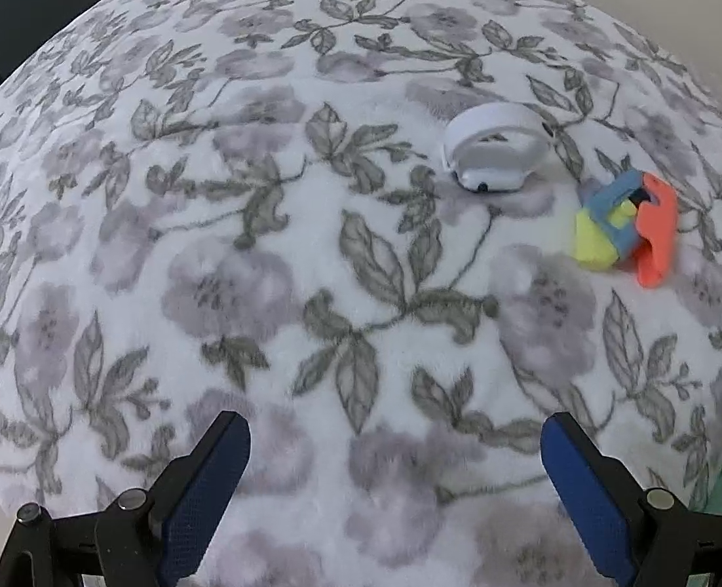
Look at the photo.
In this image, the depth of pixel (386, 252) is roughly 21 centimetres.
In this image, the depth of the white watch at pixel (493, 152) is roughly 22 centimetres.
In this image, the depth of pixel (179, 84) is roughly 27 centimetres.
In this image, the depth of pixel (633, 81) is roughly 26 centimetres.
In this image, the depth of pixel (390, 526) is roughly 16 centimetres.
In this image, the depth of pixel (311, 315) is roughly 19 centimetres.
